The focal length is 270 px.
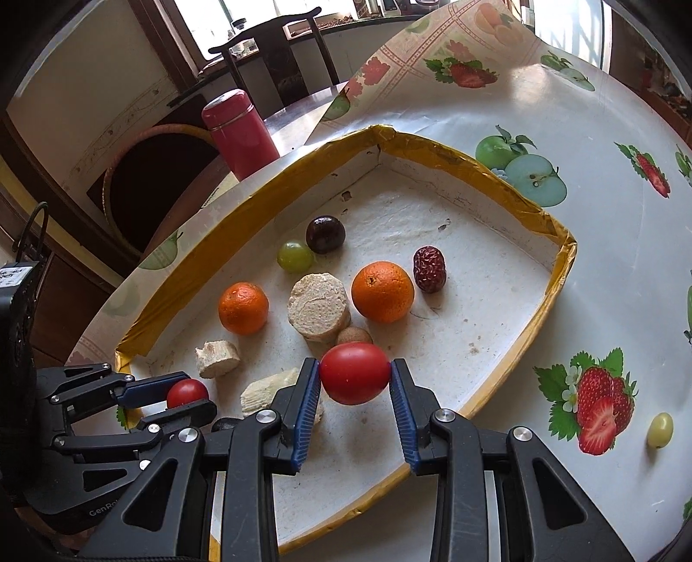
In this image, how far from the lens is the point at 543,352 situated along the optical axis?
0.129 m

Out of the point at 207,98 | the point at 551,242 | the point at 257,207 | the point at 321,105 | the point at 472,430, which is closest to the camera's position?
the point at 472,430

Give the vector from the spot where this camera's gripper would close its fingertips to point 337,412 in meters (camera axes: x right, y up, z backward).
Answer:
(-0.010, -0.028, -0.012)

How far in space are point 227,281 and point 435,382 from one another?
0.171 meters

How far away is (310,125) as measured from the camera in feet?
1.268

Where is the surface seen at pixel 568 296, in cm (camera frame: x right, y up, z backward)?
(14.6, 0.1, -13.7)

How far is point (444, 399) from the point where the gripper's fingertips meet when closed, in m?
0.052

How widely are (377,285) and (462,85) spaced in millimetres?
286

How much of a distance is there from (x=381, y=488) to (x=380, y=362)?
5.7cm

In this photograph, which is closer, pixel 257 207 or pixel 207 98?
pixel 257 207

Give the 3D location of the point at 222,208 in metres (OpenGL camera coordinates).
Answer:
(-0.136, 0.093, -0.239)

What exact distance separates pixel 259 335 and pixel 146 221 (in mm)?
1328

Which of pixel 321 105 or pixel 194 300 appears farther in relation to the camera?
pixel 321 105

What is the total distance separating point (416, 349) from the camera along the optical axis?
149 mm

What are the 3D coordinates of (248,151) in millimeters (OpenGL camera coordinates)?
(-134, 186, -281)

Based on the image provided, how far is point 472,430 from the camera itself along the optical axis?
67 millimetres

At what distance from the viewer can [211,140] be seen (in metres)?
0.865

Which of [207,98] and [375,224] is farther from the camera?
[207,98]

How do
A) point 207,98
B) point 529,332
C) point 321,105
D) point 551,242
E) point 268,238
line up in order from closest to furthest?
1. point 529,332
2. point 551,242
3. point 268,238
4. point 321,105
5. point 207,98

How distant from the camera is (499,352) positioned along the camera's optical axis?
134 millimetres

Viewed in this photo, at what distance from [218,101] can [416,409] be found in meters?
0.352

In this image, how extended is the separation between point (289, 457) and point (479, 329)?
0.412 feet

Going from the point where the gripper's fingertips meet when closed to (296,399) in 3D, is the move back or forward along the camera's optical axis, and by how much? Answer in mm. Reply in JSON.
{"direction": "back", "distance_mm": 44}

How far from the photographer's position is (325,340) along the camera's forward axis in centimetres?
14.8

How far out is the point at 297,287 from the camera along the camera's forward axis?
0.495 feet

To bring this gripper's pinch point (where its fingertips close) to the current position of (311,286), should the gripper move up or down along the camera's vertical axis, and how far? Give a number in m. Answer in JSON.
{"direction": "up", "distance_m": 0.043}

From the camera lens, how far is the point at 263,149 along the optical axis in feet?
0.953
